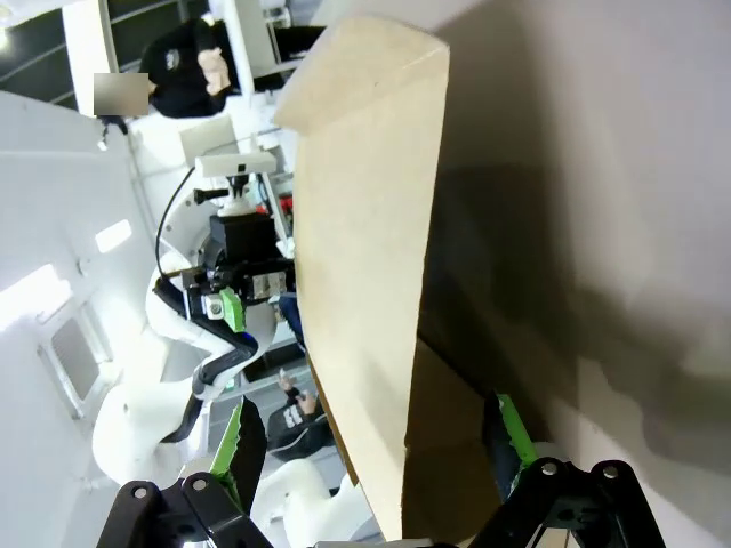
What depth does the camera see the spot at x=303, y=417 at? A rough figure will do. Around 2.60 m.
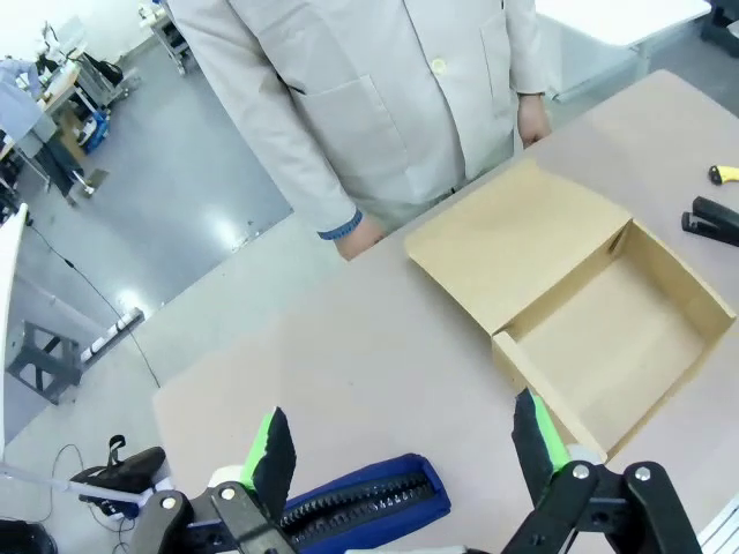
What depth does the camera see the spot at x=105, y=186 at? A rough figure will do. Around 2.51 m.
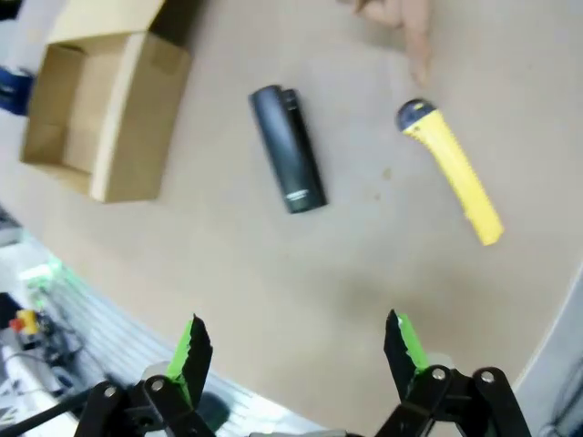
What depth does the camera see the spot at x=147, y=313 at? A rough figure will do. Around 0.41 m.
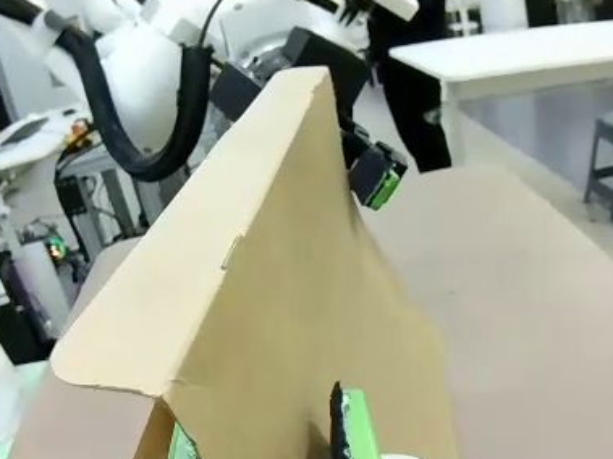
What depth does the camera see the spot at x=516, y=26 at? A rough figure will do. Around 4.30 m.
